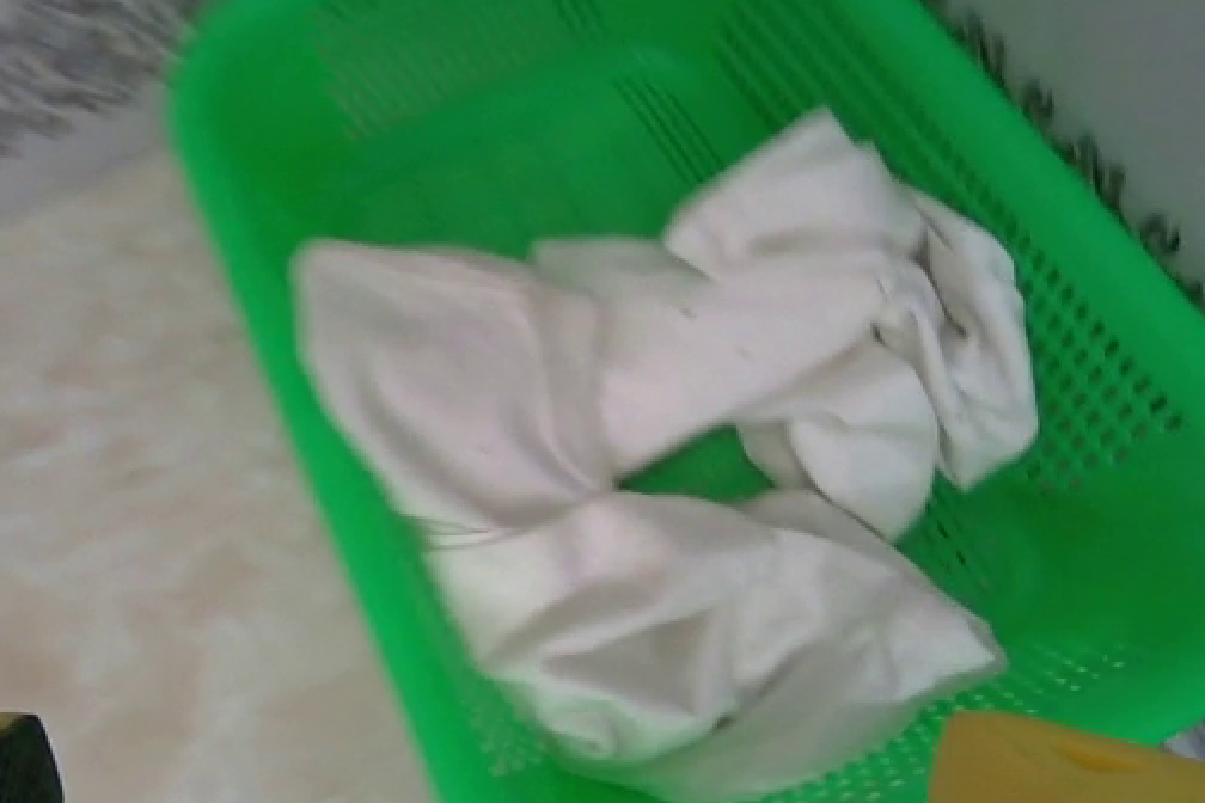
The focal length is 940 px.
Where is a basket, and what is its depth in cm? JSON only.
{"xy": [517, 65], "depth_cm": 42.7}
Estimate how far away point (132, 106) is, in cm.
43.8
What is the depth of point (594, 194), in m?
0.427
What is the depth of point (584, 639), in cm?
28.0
